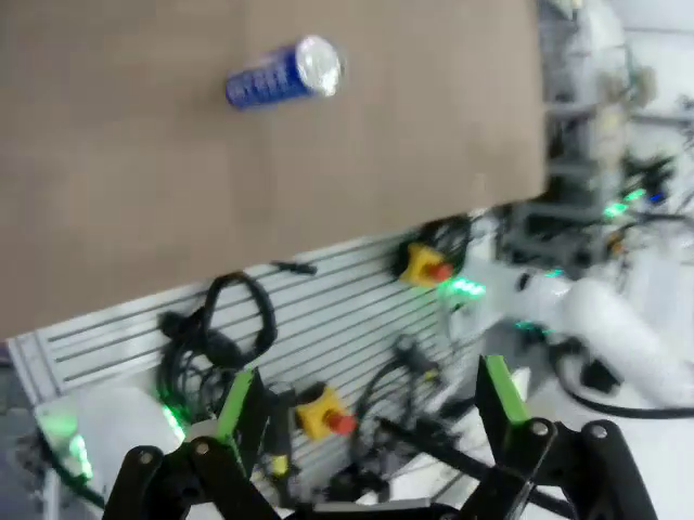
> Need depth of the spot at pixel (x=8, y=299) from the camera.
25.9 centimetres.
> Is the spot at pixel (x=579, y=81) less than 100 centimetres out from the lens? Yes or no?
No.
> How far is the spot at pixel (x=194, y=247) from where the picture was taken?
38.1 centimetres.
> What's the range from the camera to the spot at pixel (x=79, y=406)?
42.6 centimetres.
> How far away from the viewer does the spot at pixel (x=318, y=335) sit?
69.5 centimetres.
